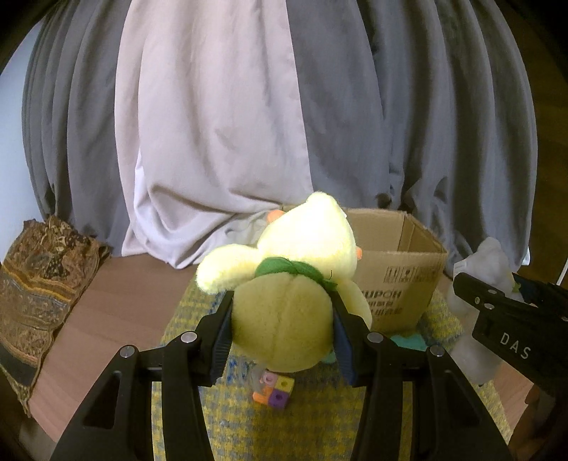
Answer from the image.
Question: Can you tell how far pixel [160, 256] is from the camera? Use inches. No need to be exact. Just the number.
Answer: 18

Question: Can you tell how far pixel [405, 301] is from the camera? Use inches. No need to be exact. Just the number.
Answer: 10

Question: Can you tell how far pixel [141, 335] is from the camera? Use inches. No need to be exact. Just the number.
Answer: 12

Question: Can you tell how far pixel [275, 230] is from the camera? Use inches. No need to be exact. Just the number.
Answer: 5

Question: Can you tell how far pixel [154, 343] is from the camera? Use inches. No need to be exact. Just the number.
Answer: 11

